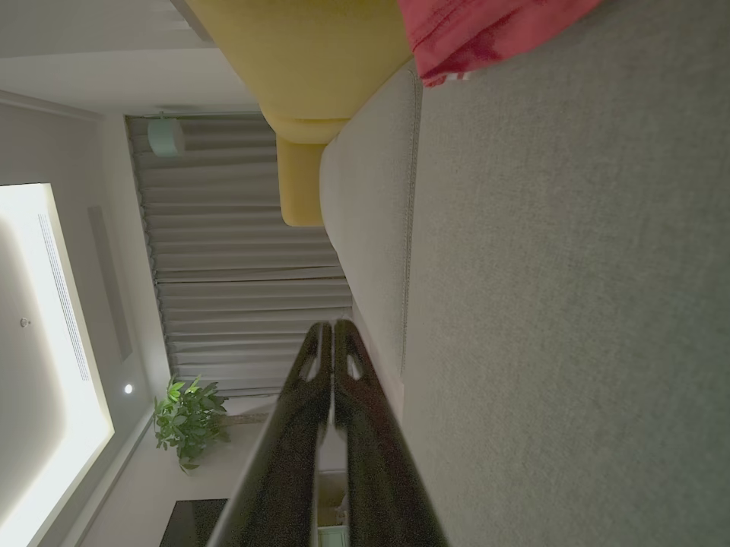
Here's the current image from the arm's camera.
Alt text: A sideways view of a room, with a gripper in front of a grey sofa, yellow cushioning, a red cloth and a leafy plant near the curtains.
Q: distance camera point (228, 431)
Answer in cm. Format: JSON
A: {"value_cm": 343.5}
Q: Does the garment at (481, 30) fall at a range of less than 8.8 cm from the camera? Format: JSON
A: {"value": false}
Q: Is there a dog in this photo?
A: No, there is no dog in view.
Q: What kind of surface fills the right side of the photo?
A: It is a grey fabric surface that looks like part of a sofa.
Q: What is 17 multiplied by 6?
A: It's 102
Q: how much further back is point (320, 137) compared to point (509, 254)
Answer in cm. Format: JSON
A: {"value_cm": 177.0}
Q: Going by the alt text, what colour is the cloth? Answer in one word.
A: Red
